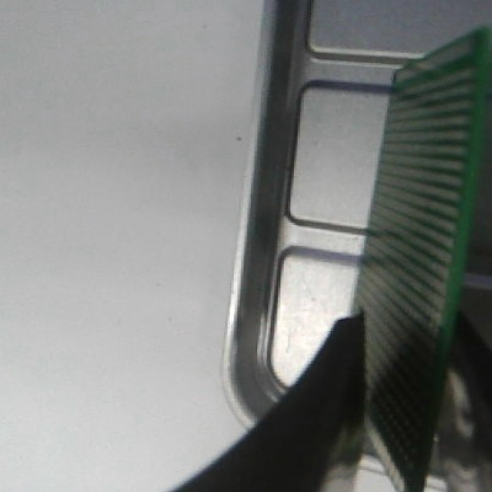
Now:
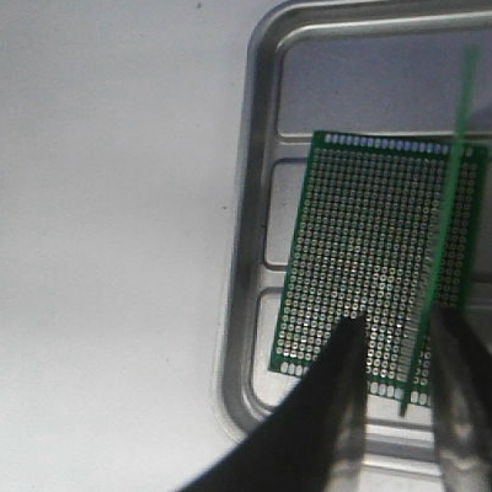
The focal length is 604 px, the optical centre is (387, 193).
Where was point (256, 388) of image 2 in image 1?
[276, 366]
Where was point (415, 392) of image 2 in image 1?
hidden
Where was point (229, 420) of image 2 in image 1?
[242, 402]
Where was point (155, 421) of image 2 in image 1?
[159, 387]
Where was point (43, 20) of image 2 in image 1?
out of view
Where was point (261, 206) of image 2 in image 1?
[285, 142]
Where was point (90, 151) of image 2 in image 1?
[73, 52]
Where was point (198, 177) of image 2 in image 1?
[207, 97]
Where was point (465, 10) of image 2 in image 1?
out of view
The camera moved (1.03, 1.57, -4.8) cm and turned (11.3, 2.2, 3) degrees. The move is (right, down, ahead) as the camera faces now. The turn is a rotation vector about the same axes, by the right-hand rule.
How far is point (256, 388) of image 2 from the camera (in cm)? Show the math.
In image 1: (276, 366)
Lens distortion: small
With the camera's turn undone = (276, 366) rotated by (-11.3, -2.2, -3) degrees = (255, 514)
Parallax in y = 514 - 388 = 126 px
Pixels from centre = 514 - 193 = 321 px
Depth = (focal length × move down - pixels from centre × move ahead) / parallax = (604 × 1.57 - 321 × (-4.8)) / 126 = (948.28 - (-1540.8)) / 126 = 2489.08 / 126 = 19.8 cm
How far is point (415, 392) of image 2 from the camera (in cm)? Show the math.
In image 1: hidden, so can't triangulate
Depth ≈ 18.3 cm
